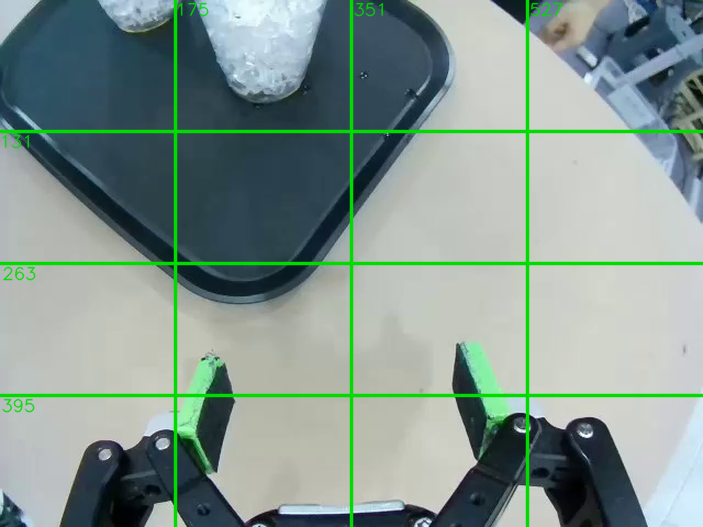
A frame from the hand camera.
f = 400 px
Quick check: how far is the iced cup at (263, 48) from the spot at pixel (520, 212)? around 214 millimeters
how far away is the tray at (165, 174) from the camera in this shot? around 235 millimeters
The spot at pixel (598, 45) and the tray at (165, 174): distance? around 2071 millimeters
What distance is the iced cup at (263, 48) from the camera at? around 174 millimeters
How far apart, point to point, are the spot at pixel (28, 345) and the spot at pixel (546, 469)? around 306 millimeters
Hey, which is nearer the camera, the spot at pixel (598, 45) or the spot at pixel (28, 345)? the spot at pixel (28, 345)
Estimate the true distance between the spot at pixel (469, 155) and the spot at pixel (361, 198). around 93 millimeters
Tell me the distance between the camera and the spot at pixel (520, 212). around 283 millimeters
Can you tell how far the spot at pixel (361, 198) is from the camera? around 254 millimeters
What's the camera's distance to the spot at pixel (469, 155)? around 278 millimeters
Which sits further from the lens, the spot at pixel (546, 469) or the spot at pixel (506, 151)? the spot at pixel (506, 151)
